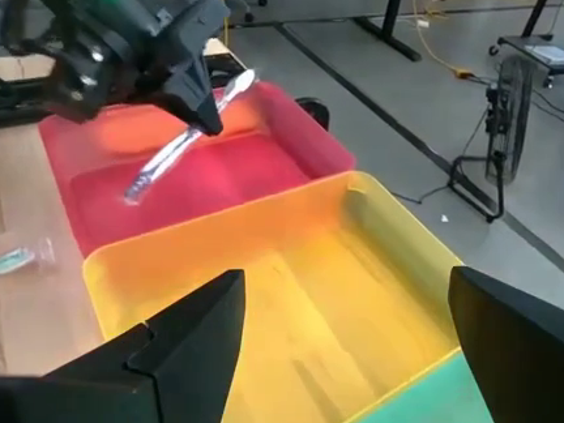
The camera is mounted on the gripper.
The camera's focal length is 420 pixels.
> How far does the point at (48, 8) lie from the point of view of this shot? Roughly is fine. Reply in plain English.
That's 0.27 meters.
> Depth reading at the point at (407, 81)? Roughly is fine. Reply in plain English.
2.66 meters from the camera.
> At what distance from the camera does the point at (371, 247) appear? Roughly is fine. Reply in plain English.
0.40 meters, roughly.
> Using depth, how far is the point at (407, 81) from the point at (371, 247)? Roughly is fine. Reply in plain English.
Roughly 2.53 meters in a straight line.
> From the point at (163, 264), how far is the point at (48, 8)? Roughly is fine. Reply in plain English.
Best guess: 0.19 meters.
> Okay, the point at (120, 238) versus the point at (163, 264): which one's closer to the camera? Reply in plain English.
The point at (163, 264) sits closer.
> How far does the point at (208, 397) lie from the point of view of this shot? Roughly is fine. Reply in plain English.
0.08 meters or so.
